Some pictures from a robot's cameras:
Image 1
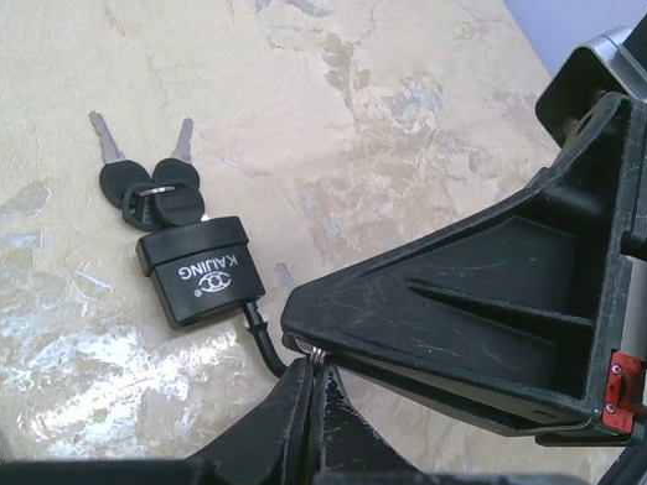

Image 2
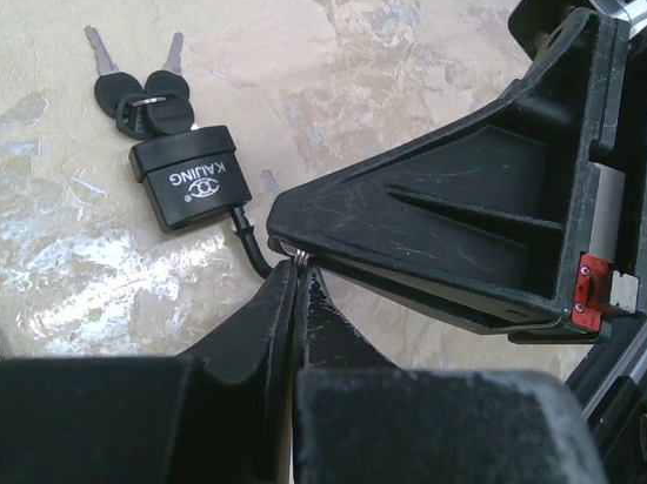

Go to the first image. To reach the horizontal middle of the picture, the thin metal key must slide right.
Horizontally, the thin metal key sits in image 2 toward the left.
